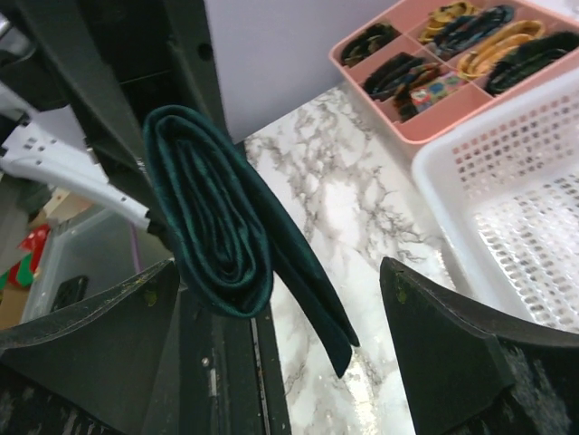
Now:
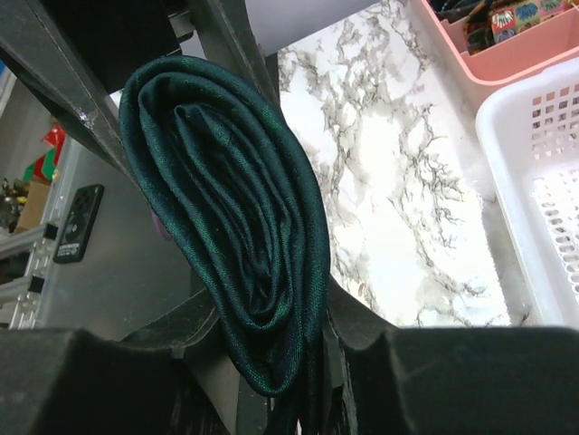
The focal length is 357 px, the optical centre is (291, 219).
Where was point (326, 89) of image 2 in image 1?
[289, 165]
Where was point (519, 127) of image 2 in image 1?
[448, 172]
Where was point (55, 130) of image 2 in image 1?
[32, 236]
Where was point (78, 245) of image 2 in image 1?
hidden
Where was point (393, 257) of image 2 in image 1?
[367, 301]
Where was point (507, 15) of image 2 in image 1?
[422, 92]
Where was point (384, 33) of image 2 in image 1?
[333, 115]
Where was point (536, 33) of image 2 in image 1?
[447, 103]
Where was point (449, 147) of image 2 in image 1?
[400, 198]
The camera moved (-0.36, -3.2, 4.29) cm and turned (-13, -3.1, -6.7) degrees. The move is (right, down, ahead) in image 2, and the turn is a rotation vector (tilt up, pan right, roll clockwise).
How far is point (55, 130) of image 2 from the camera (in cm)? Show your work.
Same point in image 1: (32, 236)
Lens distortion: small
Without the rotation = (32, 236) rotated by (13, 3.1, 6.7) degrees = (59, 126)
Shift in x = 59 - 55 = 4 px, too small to triangulate
Depth by eye ~ 222.1 cm
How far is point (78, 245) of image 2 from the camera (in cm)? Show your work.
Same point in image 1: hidden, so can't triangulate
Depth by eye ~ 68.6 cm
